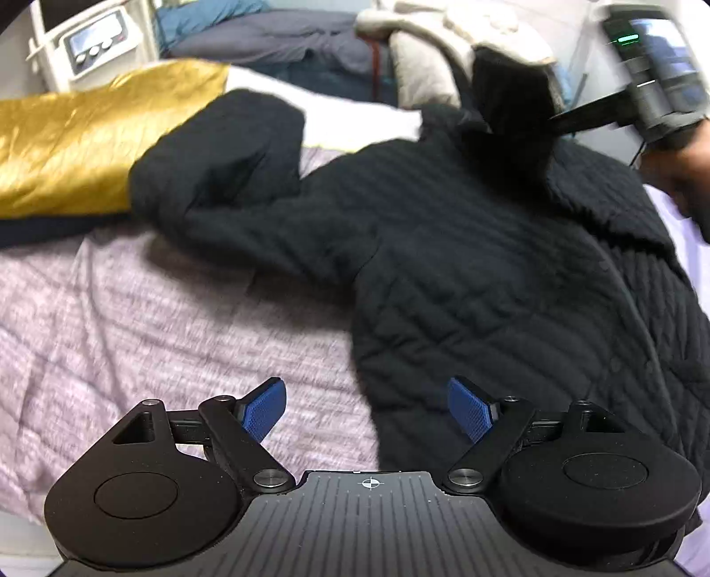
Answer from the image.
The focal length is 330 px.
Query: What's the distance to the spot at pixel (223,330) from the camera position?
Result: 26.2cm
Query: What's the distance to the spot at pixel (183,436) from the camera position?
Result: 8.3cm
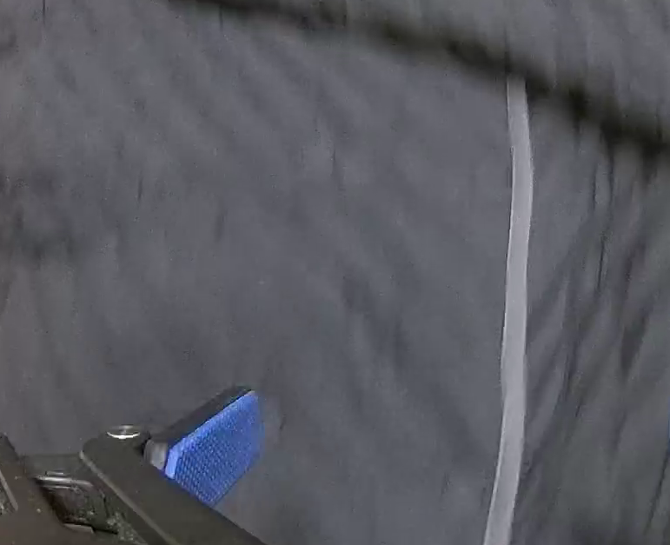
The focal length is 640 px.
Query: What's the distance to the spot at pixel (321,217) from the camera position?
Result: 26.1cm
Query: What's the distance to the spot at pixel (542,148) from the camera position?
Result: 24.8cm
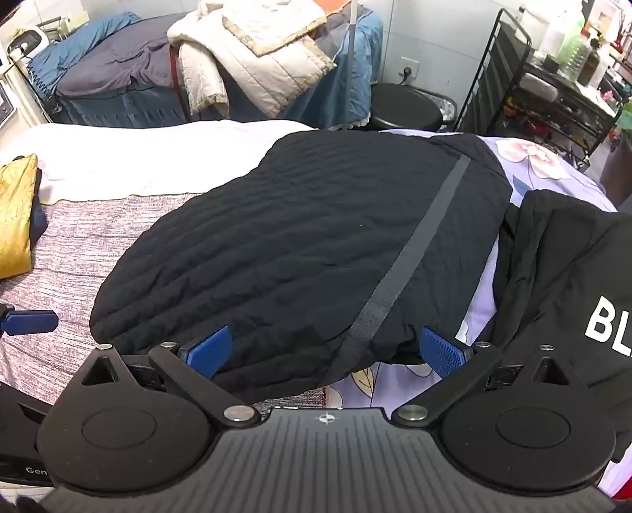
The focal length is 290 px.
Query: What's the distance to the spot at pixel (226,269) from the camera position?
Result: 21.4cm
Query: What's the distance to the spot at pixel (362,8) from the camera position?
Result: 77.2cm
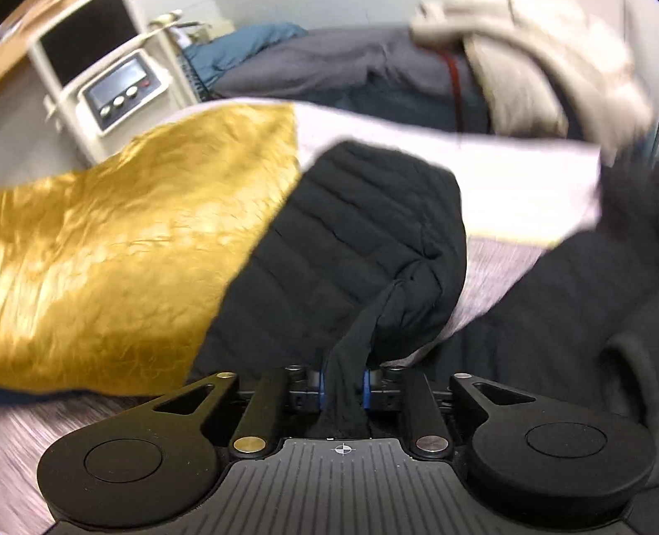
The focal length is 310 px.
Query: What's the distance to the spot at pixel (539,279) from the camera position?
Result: 18.0cm
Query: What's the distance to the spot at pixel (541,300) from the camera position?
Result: 17.0cm
